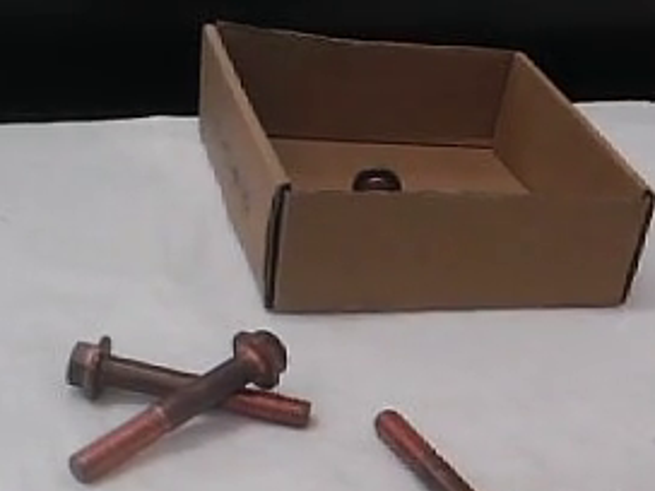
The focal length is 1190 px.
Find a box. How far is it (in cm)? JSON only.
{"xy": [521, 213], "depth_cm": 43.4}
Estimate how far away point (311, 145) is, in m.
0.541
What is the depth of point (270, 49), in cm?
51.5
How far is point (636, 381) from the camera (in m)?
0.434
